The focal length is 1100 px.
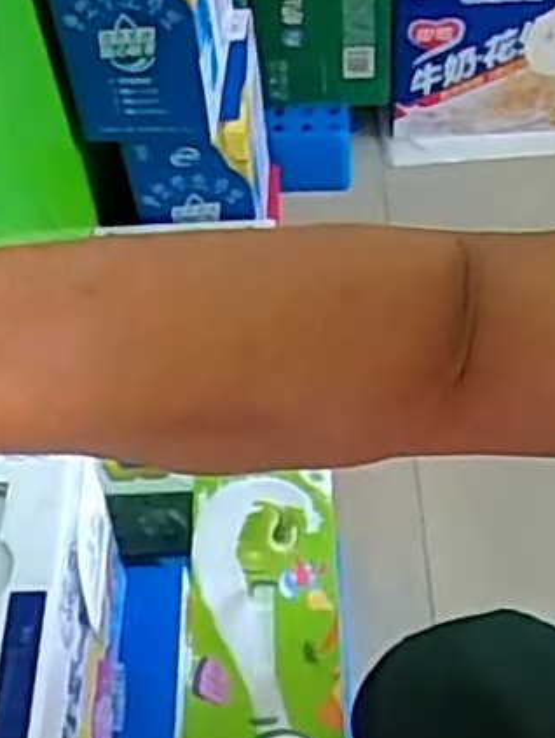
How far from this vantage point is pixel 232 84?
118.7 centimetres

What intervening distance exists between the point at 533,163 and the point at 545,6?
0.239 metres

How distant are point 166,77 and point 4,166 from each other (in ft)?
0.676

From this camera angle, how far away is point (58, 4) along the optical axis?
1.033m

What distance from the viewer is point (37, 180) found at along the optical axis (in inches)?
46.56

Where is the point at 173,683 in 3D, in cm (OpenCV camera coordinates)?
(-7.5, 22.8, 81.5)

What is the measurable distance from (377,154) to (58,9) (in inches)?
24.78

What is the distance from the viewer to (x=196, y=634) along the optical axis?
844mm

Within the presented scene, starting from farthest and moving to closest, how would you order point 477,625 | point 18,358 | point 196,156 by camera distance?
point 196,156 > point 477,625 > point 18,358

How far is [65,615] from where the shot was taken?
0.623 metres

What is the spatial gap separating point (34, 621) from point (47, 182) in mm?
704

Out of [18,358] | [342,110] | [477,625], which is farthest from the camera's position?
[342,110]

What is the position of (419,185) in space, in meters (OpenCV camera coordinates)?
(0.207, -0.267, 1.592)

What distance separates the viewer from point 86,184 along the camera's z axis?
1.211 metres

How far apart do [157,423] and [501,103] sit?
135.4 centimetres

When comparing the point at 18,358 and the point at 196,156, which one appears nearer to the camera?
the point at 18,358

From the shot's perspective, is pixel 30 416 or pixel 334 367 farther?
pixel 334 367

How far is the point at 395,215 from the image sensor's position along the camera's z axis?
1621 mm

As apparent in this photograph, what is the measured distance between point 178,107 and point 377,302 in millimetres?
825

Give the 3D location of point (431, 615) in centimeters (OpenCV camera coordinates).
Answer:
(17.4, 27.7, 124.6)

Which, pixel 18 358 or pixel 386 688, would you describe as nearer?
pixel 18 358

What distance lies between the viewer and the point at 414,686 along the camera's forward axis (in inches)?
29.19

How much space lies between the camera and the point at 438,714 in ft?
2.382
